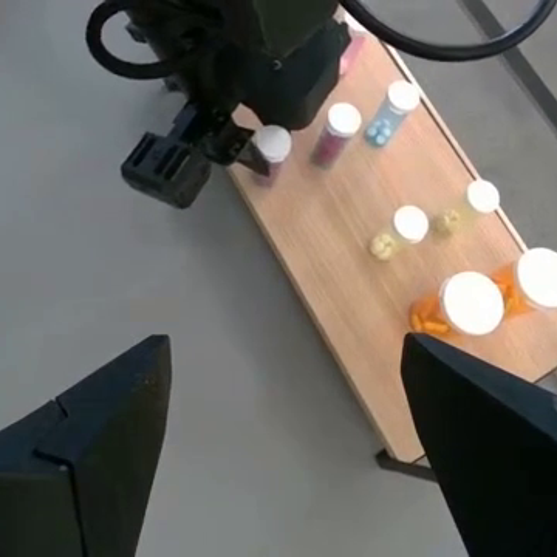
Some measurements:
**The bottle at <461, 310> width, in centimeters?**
approximately 4.0 cm

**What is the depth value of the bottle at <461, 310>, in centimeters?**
approximately 34.8 cm

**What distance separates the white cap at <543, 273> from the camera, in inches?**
approximately 14.3 in

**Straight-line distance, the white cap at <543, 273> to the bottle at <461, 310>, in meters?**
approximately 0.074 m

